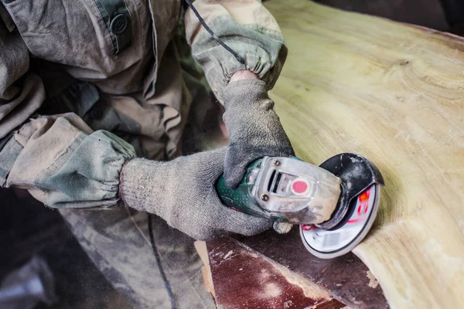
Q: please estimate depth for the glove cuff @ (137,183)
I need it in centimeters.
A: 107cm
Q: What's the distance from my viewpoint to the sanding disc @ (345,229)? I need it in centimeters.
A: 94cm
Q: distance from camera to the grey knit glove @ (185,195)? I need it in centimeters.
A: 104cm
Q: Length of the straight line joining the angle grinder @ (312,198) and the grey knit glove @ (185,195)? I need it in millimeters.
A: 218mm
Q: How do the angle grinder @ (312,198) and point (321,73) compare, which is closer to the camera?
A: The angle grinder @ (312,198)
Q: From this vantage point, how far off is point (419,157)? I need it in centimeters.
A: 104cm
